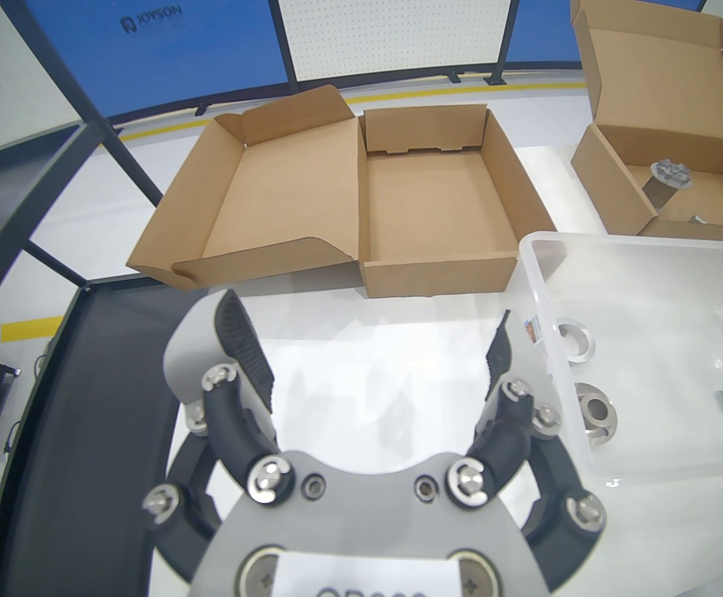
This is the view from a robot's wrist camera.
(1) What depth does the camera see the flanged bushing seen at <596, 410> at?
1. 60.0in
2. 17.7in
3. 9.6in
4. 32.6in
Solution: 3
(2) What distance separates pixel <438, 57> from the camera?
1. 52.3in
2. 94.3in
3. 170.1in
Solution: 1
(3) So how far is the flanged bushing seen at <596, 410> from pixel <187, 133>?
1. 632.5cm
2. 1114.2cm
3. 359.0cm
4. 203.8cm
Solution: 4
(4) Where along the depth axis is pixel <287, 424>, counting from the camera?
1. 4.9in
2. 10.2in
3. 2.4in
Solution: 2
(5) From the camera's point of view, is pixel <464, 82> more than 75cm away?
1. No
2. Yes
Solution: 2
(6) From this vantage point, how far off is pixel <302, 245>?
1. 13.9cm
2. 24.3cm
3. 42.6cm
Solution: 2
